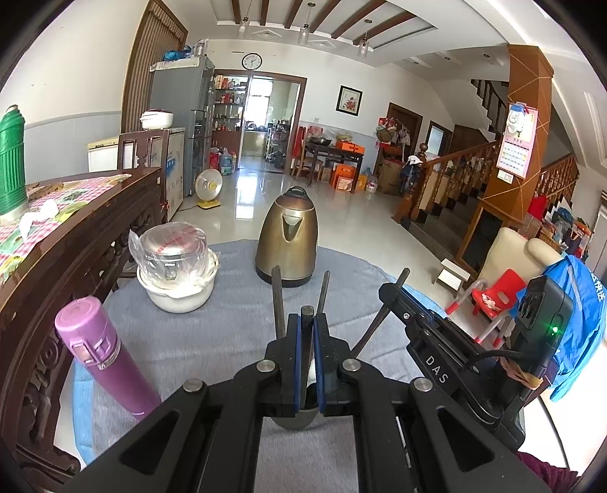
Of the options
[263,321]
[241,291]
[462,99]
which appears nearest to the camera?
[263,321]

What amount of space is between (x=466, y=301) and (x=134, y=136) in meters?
2.883

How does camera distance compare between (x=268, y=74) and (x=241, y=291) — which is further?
(x=268, y=74)

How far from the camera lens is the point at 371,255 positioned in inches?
85.49

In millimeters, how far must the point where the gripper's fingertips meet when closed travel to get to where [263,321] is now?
366

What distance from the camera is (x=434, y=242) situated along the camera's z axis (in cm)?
246.4

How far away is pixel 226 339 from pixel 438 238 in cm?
286.2

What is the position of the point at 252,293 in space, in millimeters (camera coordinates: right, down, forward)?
(-118, 79, 541)

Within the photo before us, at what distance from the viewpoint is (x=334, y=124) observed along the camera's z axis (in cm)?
404.7

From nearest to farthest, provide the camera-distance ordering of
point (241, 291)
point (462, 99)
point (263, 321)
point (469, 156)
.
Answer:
point (263, 321) < point (241, 291) < point (469, 156) < point (462, 99)

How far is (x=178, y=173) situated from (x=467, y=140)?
590.6 cm

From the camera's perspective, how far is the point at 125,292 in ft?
1.438

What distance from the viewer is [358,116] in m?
4.005

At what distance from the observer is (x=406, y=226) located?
3003mm

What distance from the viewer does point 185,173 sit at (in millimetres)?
2354

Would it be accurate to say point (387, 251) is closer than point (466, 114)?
Yes

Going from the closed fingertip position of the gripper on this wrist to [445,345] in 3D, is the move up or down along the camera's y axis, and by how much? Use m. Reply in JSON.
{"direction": "down", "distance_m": 0.022}

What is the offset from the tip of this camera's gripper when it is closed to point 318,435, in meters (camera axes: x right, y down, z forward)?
(0.024, 0.234, 0.154)

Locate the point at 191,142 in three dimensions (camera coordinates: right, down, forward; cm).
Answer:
(-128.6, -136.6, 222.1)

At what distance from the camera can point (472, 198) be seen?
2.773 meters

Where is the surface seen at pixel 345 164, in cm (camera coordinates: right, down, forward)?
(82.4, -184.7, 419.6)

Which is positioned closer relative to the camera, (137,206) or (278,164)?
(137,206)

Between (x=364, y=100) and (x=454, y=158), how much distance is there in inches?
92.35

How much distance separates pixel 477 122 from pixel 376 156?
2.686 meters

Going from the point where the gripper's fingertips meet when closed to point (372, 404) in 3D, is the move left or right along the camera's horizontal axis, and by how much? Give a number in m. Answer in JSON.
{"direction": "right", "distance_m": 0.022}

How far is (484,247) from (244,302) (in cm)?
237.2

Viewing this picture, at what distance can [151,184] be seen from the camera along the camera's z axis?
25.82 inches
